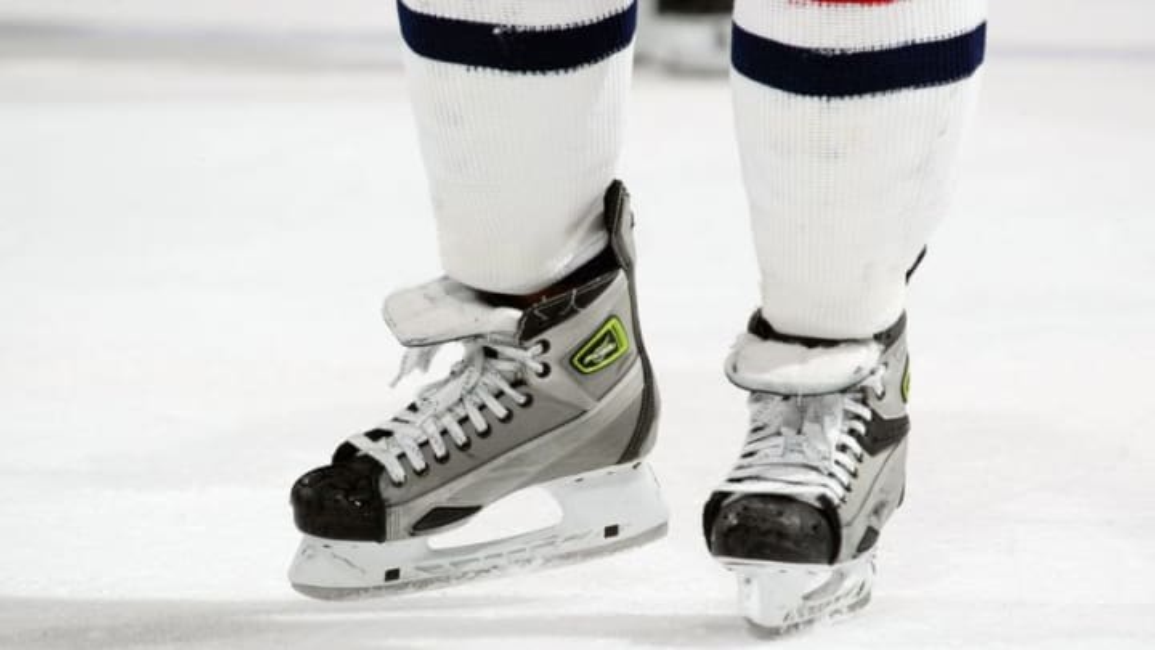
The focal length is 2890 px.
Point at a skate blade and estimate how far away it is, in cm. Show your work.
Position in the image: (427, 565)
Edge pixels: (292, 585), (664, 504)
Size in the image = sqrt((664 - 292)^2 + (585 - 504)^2) = 381 px
True size ≈ 28.2 cm
Depth = focal length * true size / size in the image = 2890 * 28.2 / 381 = 213.9 cm
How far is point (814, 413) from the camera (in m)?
2.057
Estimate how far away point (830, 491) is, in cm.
201.5
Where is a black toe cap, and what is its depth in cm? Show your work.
Position in the image: (769, 528)
Edge pixels: (705, 519), (838, 538)
Size in the image = sqrt((838 - 705)^2 + (538 - 519)^2) = 134 px
True size ≈ 9.3 cm
Depth = focal length * true size / size in the image = 2890 * 9.3 / 134 = 200.6 cm
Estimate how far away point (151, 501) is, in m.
2.386
